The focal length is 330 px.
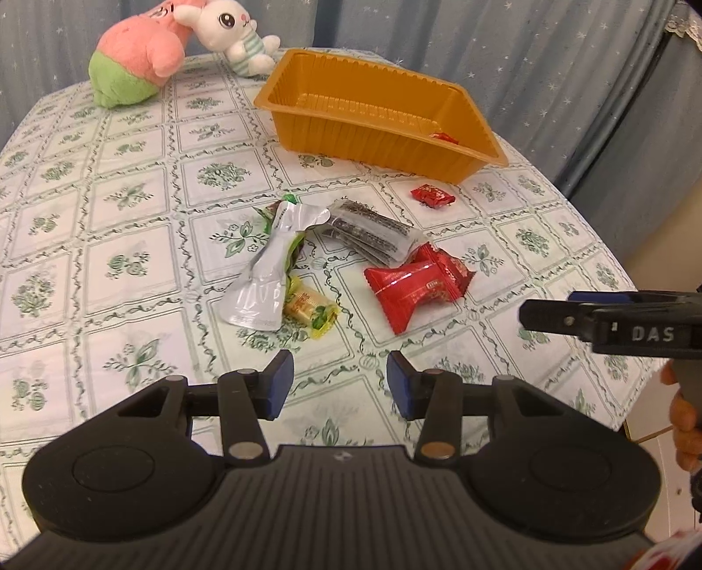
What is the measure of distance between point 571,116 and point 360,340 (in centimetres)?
128.3

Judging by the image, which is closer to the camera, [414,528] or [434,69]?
[414,528]

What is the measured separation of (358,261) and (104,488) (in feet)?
0.80

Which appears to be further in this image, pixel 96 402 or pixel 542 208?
pixel 542 208

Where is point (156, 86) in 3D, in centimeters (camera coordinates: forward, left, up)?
(35.1, 26.5, 27.3)

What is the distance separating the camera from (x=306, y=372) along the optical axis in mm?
207

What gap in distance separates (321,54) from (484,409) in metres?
0.48

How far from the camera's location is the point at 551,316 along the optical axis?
0.509 feet

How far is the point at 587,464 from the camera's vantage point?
0.146 ft

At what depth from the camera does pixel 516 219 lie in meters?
0.36

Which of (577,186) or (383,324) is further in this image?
(577,186)

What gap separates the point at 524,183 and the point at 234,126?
0.41m

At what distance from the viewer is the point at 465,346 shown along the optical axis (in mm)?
240

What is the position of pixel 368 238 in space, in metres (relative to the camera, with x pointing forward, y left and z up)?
(0.253, -0.020, 0.031)

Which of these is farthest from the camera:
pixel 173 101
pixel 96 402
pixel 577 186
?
pixel 577 186

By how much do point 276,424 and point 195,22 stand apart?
51.9 centimetres

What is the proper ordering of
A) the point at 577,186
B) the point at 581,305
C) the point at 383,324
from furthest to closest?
1. the point at 577,186
2. the point at 383,324
3. the point at 581,305

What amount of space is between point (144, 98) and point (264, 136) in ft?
0.71

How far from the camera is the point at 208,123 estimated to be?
0.35 m

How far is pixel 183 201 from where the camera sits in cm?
27.3

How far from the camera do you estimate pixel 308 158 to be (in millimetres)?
341

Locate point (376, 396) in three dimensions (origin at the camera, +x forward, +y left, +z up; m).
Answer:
(0.206, -0.022, -0.078)

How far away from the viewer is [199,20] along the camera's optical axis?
334 mm
